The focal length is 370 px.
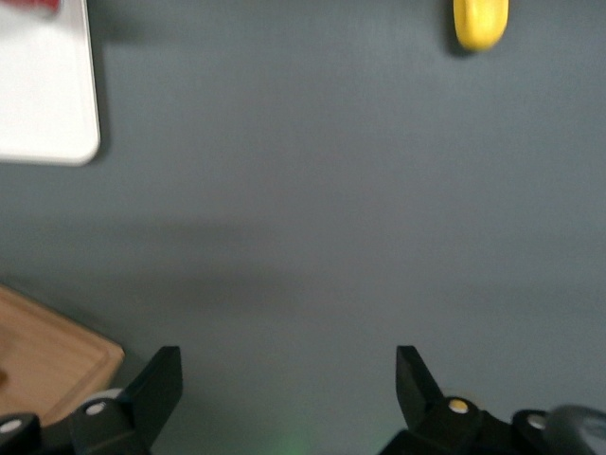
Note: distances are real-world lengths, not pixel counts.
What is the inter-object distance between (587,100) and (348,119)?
28.7cm

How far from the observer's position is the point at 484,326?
0.511 metres

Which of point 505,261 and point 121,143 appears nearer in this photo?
point 121,143

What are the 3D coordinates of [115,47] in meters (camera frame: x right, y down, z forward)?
(-0.219, -0.207, 0.414)

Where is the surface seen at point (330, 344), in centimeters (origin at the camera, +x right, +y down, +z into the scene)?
(3.3, 16.5, 51.7)

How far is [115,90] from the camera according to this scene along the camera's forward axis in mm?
427

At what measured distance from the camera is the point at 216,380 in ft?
1.742

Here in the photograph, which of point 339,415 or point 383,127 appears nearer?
point 383,127

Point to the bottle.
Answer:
[32,5]

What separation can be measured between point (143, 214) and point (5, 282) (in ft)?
0.725

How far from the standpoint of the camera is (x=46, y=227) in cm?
47.0

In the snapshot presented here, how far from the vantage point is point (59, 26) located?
1.330ft

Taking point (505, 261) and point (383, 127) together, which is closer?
point (383, 127)

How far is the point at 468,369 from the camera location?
20.82 inches

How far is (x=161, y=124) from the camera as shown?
43.7cm

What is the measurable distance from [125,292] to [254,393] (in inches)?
9.26

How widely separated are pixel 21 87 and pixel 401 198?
0.473 meters

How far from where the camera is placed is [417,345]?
1.699ft
